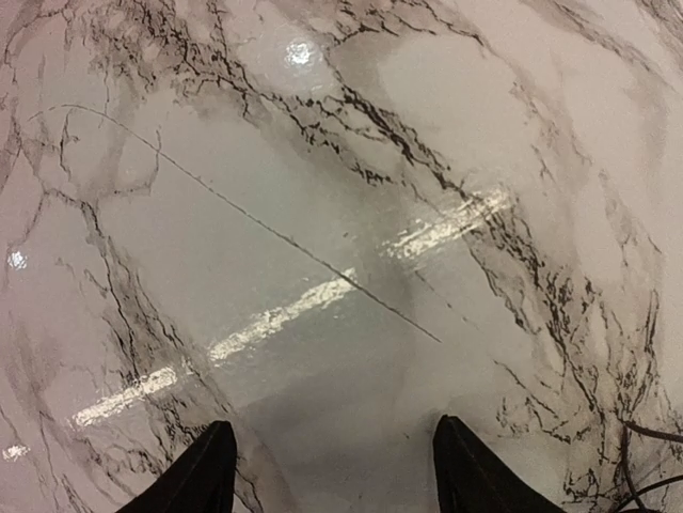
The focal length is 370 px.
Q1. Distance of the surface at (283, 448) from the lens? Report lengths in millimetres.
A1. 105

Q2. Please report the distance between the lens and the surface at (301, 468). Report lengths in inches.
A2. 4.1

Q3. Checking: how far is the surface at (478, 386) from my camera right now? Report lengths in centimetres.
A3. 9.9

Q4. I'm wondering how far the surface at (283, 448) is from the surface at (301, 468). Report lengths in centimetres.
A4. 0.9

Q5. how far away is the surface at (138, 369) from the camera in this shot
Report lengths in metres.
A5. 0.114

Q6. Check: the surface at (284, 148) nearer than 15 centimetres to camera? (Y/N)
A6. Y

